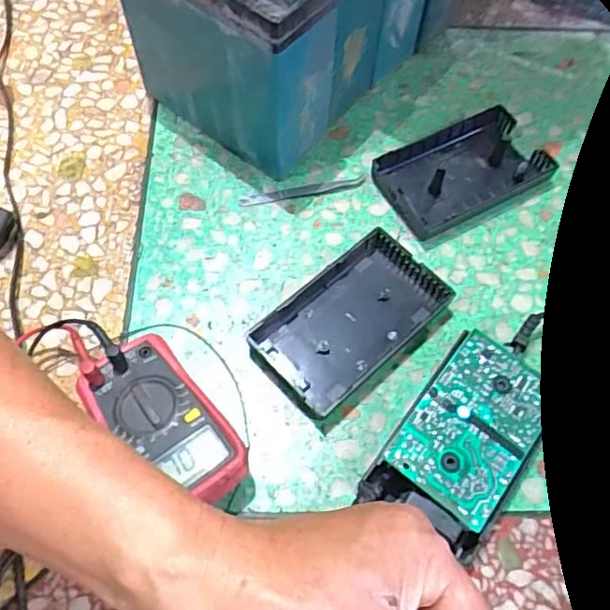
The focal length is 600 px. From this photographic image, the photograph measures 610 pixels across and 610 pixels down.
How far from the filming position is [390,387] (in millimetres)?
467

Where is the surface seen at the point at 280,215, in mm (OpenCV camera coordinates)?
(-22, -80, 537)

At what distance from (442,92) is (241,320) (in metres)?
0.336

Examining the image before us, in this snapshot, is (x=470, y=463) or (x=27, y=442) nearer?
(x=27, y=442)

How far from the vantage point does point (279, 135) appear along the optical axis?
1.712 feet

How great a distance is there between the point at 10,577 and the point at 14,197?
1.037ft

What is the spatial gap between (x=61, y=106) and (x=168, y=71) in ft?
0.386

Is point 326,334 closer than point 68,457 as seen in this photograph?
No

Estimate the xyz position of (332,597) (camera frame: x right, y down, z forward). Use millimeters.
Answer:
(9, 92, 187)

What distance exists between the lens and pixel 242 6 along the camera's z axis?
41.8 centimetres

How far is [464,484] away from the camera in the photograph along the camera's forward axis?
0.395 metres

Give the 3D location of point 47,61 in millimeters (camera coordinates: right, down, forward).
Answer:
(-263, -249, 609)

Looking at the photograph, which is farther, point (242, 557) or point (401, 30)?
point (401, 30)

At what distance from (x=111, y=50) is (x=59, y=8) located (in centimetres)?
9.0

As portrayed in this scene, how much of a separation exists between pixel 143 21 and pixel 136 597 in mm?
482

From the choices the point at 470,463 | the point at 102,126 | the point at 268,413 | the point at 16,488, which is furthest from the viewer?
the point at 102,126

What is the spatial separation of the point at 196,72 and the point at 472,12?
1.217 feet

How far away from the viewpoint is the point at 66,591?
0.393 m

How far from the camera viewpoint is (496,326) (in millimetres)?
497

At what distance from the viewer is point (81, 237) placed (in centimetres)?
51.6

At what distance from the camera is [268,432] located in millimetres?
449

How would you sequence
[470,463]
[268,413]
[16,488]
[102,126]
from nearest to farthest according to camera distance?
[16,488] < [470,463] < [268,413] < [102,126]

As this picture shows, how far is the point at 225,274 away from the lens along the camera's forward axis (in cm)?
50.5
